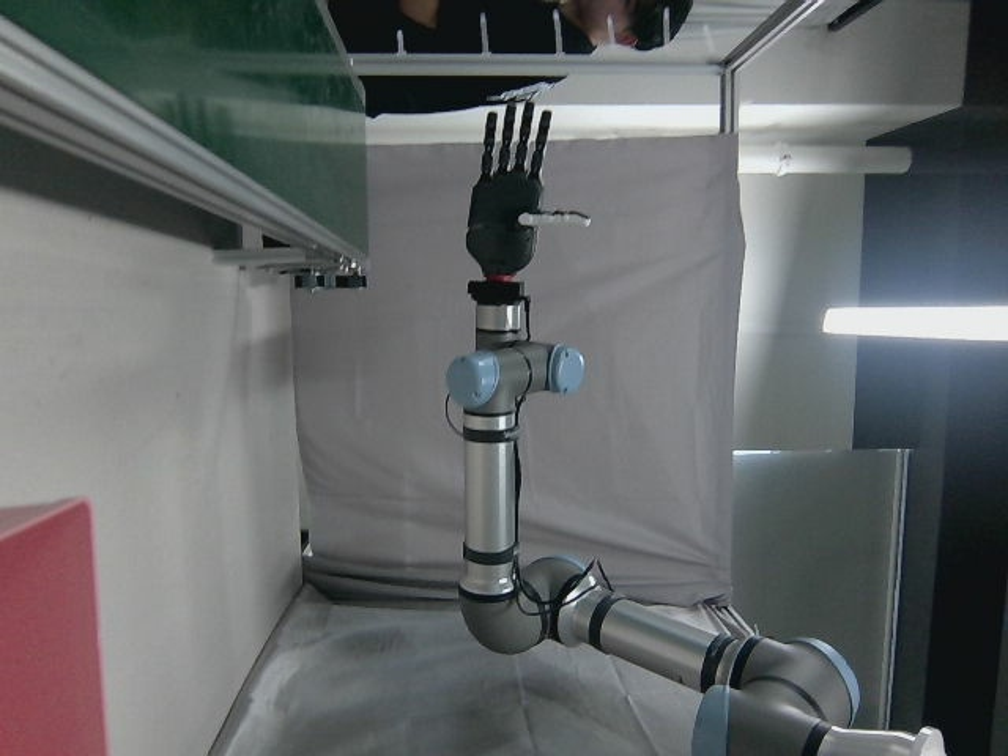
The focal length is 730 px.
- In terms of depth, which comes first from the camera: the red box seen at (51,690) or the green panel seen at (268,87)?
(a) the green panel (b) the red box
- b
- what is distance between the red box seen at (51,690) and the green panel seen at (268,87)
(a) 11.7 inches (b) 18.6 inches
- b
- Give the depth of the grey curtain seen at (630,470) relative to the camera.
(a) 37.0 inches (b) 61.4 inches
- b
